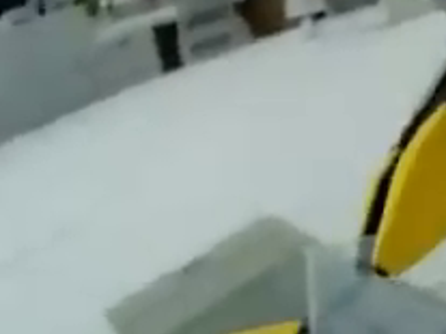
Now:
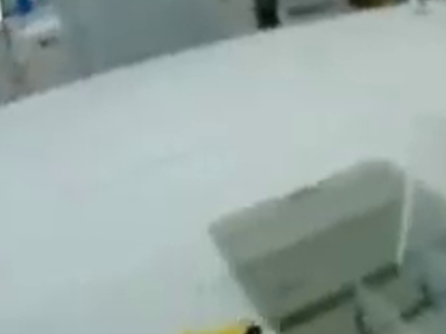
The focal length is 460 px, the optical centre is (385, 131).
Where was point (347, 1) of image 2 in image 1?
[246, 30]
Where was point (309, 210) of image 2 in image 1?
[204, 282]
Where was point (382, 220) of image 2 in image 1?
[277, 286]
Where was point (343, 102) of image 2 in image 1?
[239, 148]
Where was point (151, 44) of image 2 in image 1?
[53, 105]
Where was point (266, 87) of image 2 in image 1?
[163, 141]
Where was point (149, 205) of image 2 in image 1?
[59, 289]
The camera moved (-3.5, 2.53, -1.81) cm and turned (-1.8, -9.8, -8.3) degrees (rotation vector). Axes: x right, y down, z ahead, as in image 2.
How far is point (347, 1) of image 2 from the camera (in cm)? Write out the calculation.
Same point in image 1: (246, 30)
Lens distortion: too large to triangulate
Depth ≈ 340.4 cm
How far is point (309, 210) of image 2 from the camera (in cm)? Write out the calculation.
Same point in image 1: (204, 282)
Lens distortion: too large to triangulate
Depth ≈ 35.6 cm
